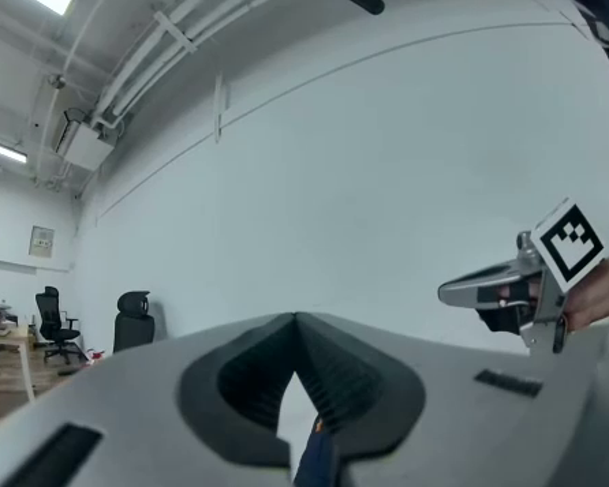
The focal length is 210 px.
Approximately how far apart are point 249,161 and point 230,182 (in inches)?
6.03

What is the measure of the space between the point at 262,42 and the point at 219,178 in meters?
1.191

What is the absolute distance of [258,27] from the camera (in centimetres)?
116.6

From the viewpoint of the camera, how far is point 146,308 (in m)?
1.087

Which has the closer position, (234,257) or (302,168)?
(302,168)

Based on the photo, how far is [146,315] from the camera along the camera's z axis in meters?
1.011

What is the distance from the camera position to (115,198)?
180.0 centimetres

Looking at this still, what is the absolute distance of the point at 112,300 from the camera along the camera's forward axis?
1.555 meters

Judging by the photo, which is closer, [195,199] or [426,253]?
[426,253]

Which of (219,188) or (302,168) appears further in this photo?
(219,188)

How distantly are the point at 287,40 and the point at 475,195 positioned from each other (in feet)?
4.951

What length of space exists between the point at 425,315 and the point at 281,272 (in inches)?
21.33

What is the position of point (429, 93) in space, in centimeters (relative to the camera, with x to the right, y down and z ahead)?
(52.5, -59.1, 63.7)

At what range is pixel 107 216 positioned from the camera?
1.880 metres

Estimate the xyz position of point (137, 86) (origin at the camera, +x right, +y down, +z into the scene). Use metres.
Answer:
(-1.362, -1.240, 1.064)

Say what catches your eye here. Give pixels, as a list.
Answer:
- backpack (316, 467)

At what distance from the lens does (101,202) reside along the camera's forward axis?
6.738ft

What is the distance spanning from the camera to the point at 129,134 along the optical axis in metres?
1.891
